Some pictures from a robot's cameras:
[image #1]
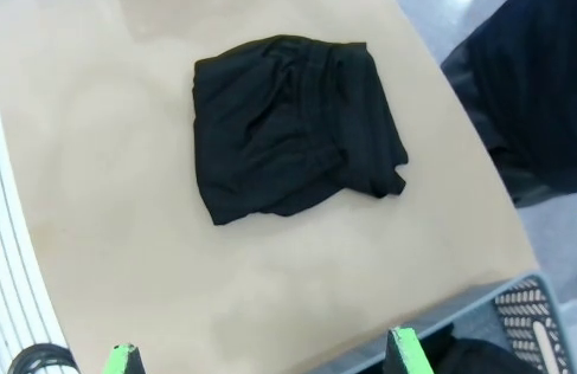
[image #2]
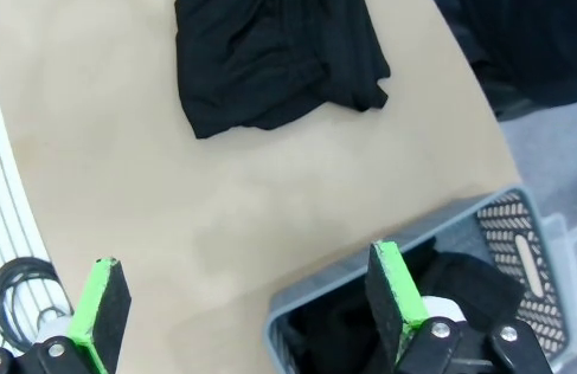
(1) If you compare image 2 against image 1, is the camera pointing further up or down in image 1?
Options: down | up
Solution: up
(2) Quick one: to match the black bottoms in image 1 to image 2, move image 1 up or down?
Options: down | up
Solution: up
